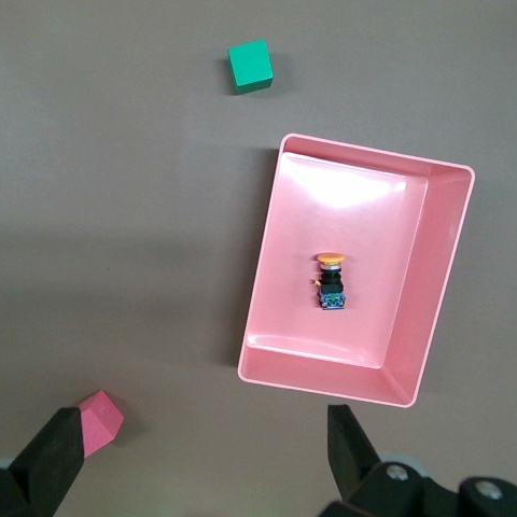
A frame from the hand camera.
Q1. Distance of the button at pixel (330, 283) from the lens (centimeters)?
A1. 60.0

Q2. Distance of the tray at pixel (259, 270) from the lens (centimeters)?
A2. 57.5

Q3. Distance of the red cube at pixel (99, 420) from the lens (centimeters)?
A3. 60.3

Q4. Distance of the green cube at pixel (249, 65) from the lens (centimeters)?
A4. 54.1

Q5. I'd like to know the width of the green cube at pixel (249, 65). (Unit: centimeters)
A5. 5.2

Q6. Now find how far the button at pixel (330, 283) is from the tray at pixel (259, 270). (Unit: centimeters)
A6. 10.9

